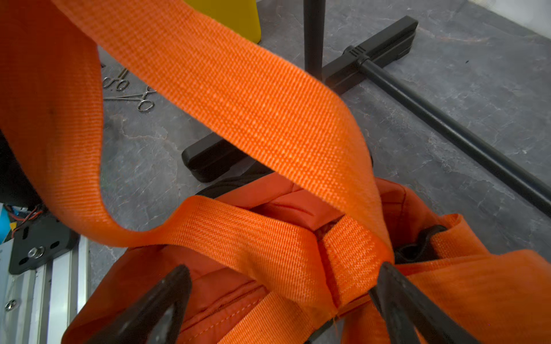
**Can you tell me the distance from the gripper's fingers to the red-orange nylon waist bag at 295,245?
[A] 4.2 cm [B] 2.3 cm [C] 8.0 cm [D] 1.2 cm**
B

